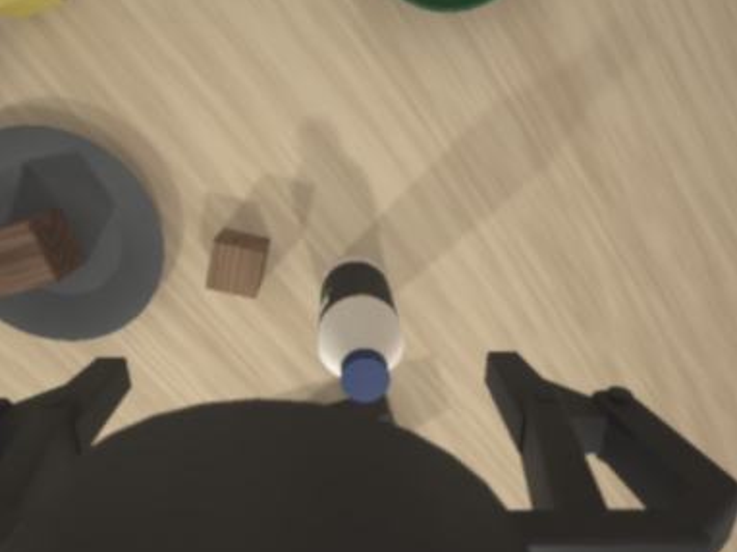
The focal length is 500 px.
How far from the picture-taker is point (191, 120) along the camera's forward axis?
0.385m

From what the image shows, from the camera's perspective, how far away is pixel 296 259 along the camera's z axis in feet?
1.412

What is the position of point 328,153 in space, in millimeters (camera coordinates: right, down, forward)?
(-33, -99, 402)

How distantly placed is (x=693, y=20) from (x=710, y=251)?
0.192 meters

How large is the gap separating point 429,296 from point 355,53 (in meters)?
0.212

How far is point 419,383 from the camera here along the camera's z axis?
481 mm

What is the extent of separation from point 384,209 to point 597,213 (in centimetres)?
18.1

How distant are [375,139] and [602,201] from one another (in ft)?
0.656

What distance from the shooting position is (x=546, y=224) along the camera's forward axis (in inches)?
17.16

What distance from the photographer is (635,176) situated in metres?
0.427

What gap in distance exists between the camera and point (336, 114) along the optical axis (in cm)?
39.2

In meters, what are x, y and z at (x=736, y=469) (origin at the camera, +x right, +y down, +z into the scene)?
(0.377, 0.200, 0.542)

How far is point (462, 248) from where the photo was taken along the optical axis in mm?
438

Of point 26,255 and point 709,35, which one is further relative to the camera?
point 709,35

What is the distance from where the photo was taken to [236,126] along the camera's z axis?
38.9cm

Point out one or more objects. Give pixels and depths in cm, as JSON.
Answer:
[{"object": "bottle", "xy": [359, 327], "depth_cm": 32.1}, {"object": "cube", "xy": [238, 263], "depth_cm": 38.5}, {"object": "plate", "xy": [91, 209], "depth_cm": 39.9}]

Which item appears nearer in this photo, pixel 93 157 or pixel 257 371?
pixel 93 157
